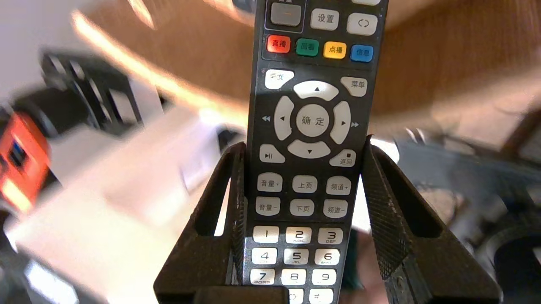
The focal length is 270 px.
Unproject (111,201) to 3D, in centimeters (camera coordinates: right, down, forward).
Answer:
(-13.5, 4.0, 22.8)

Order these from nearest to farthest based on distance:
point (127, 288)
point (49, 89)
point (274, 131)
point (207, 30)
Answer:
point (274, 131), point (127, 288), point (207, 30), point (49, 89)

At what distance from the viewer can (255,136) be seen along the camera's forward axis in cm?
10.7

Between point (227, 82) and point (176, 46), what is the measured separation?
0.182 feet

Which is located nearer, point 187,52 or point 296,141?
point 296,141

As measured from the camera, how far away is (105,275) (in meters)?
0.183

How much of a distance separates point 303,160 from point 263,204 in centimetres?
2.3

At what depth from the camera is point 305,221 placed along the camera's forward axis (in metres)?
0.111

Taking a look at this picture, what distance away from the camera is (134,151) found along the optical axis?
275 millimetres

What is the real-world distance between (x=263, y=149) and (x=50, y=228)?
7.80 inches

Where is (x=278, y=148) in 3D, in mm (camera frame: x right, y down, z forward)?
(3, -2, 109)

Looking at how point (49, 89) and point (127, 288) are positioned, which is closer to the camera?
point (127, 288)

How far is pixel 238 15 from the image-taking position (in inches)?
10.45

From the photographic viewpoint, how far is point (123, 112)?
48.0 centimetres

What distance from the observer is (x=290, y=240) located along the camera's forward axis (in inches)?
4.39

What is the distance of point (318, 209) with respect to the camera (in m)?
0.110

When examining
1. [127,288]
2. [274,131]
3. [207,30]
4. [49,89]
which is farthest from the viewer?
[49,89]

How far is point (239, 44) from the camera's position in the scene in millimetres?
254

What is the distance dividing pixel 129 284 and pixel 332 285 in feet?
0.456

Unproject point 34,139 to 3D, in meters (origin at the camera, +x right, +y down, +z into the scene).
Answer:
(-0.385, -0.024, 0.438)

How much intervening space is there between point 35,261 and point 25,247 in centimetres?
1.5

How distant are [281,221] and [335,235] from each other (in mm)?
23
